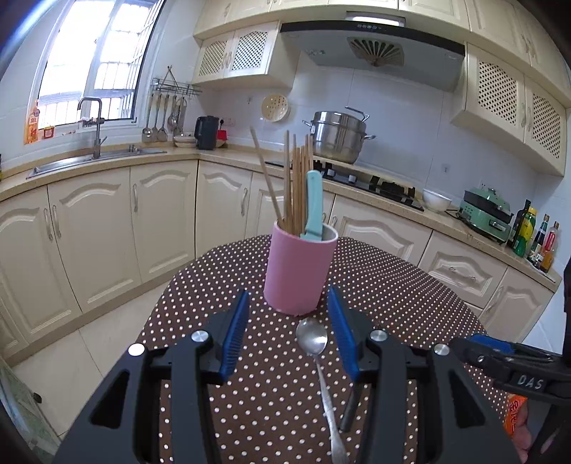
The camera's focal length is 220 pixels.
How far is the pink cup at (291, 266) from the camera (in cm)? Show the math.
Actual span ≈ 7.4 cm
Edges: (267, 263), (327, 272)
Apparent span = √((327 − 267)² + (272 − 263)²) = 61 px
Distance = focal length × actual span ÷ apparent span = 220 × 7.4 ÷ 61 = 26.7 cm
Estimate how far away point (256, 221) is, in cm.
105.9
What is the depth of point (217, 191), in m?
1.130
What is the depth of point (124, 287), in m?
0.925
